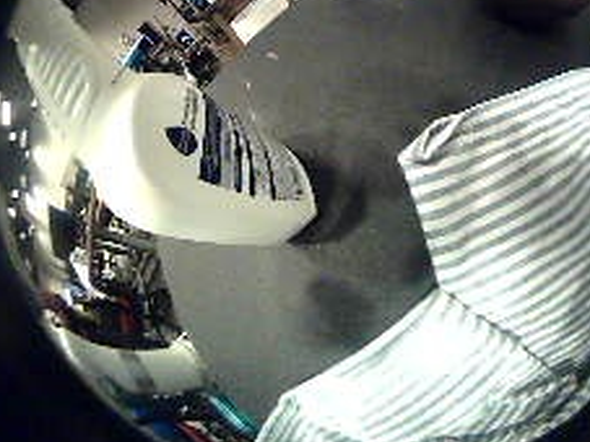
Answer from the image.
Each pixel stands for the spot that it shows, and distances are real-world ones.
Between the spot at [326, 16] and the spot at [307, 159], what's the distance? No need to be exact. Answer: ~27 centimeters
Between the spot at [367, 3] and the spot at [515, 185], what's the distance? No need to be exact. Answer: ~33 centimeters
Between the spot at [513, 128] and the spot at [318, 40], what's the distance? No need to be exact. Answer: ~27 centimeters
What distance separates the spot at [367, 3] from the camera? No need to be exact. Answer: ~15 centimeters
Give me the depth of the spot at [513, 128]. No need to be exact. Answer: ~7 centimeters
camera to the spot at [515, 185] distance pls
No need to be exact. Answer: ~8 centimeters
